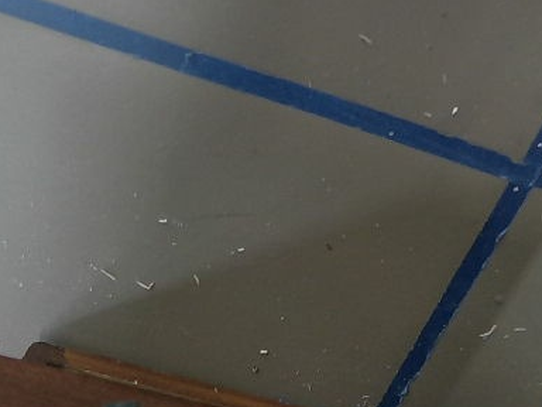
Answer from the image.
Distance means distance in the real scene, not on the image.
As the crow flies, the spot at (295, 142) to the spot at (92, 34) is 8.7 cm.
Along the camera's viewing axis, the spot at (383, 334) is 31.1 cm out.
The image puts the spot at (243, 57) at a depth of 25.3 cm.
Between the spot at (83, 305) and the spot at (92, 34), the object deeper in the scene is the spot at (83, 305).
